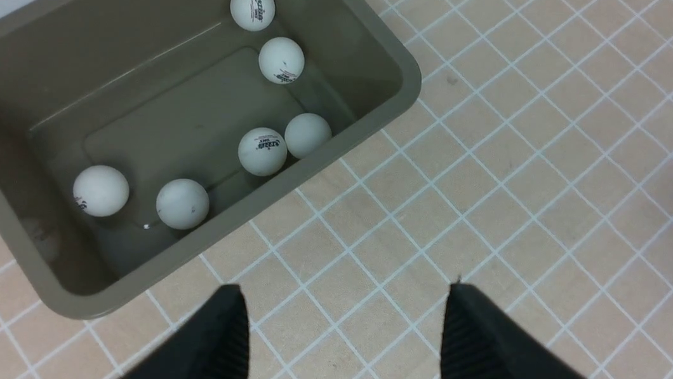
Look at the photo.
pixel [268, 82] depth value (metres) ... 0.52
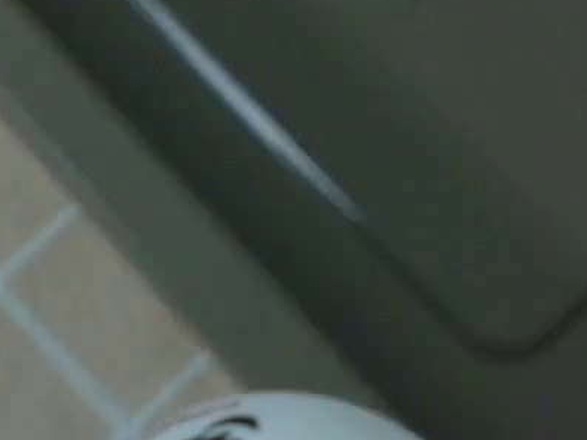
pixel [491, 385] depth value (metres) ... 0.30
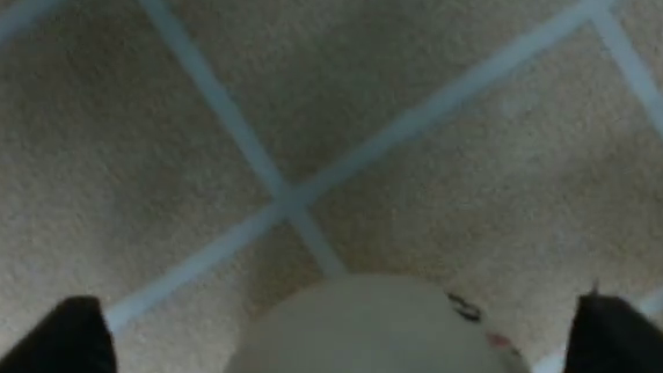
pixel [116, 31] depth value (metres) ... 0.13
